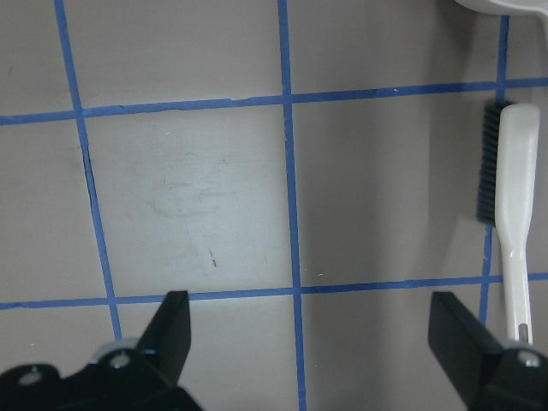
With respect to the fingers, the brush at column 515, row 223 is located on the right.
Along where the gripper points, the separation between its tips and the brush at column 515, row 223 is 27 cm.
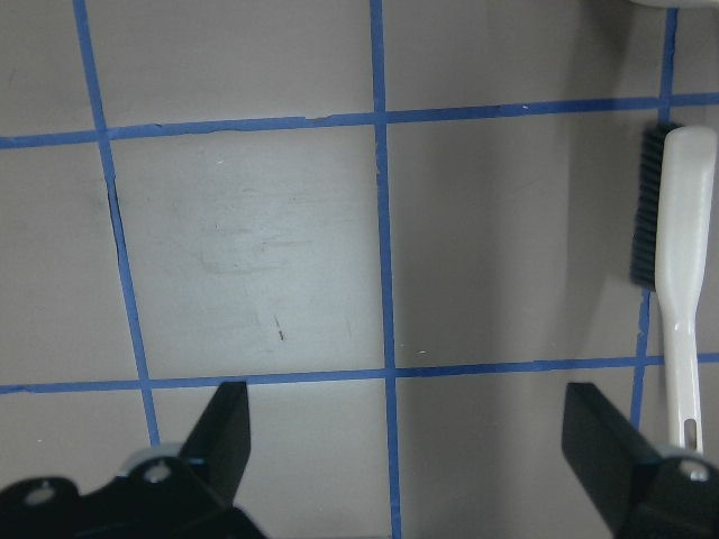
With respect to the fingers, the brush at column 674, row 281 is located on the right.
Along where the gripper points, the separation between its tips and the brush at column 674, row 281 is 27 cm.
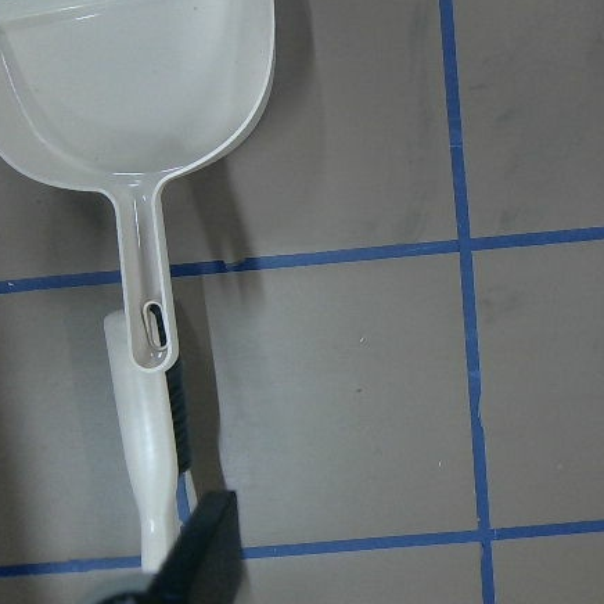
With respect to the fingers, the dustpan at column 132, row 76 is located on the left.
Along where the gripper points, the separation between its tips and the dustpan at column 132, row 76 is 35 cm.
